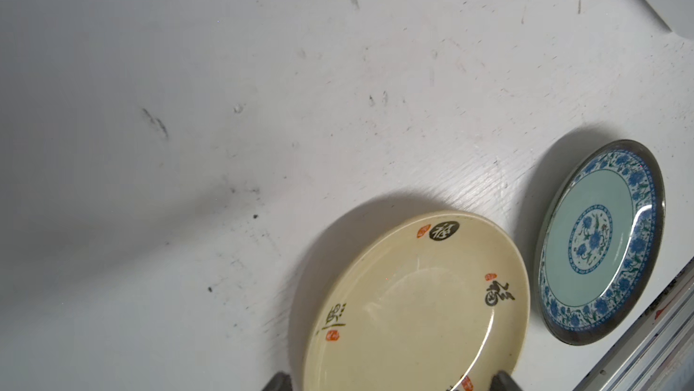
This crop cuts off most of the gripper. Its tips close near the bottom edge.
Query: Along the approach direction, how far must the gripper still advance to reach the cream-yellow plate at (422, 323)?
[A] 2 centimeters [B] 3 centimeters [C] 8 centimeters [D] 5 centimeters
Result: C
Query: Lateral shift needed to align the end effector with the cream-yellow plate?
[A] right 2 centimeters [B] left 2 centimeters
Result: A
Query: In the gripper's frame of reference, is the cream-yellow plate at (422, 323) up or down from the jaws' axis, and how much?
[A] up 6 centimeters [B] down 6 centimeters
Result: B
